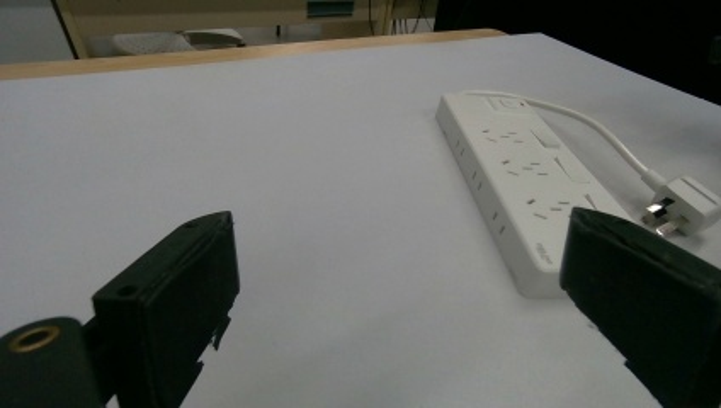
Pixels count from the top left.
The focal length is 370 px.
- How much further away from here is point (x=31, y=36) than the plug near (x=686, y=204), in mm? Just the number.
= 789
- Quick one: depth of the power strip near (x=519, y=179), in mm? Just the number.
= 255
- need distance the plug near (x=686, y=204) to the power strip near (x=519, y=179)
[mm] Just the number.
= 111
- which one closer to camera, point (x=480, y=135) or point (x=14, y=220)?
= point (x=14, y=220)
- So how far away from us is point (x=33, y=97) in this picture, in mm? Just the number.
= 303
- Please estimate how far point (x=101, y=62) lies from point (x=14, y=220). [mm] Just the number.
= 274
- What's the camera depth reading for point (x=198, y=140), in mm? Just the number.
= 287
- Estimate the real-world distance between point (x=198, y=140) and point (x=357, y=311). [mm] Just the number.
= 190
